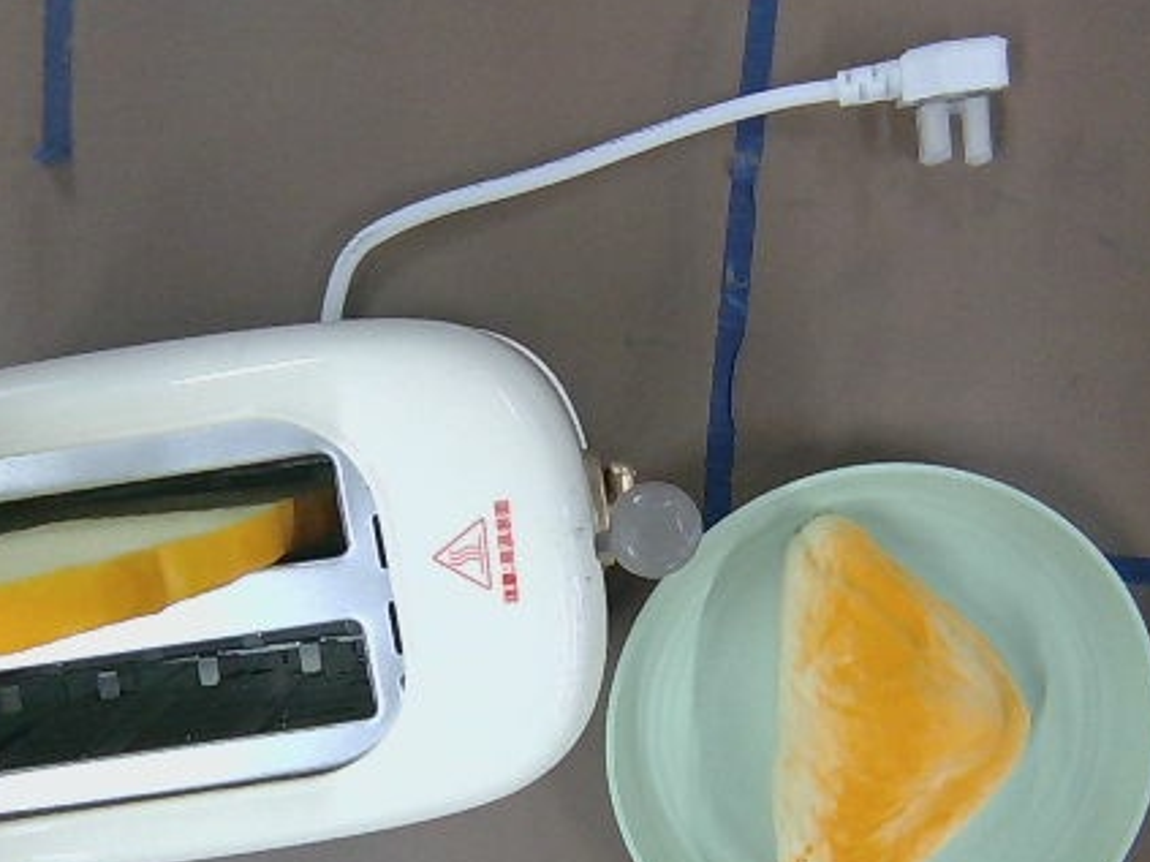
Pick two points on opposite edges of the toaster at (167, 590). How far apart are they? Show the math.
Actual size ~ 12.7 cm
Opposite edges: (133, 350), (205, 856)
Apparent size = sqrt((205 - 133)**2 + (856 - 350)**2) = 511 px
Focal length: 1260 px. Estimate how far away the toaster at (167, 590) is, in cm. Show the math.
Distance = focal length * actual size / apparent size = 1260 * 12.7 / 511 = 31.3 cm
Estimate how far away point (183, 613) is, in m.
0.31
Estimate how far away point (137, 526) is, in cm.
28.4
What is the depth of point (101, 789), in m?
0.32
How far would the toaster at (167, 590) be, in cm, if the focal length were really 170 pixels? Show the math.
Distance = focal length * actual size / apparent size = 170 * 12.7 / 511 = 4.2 cm
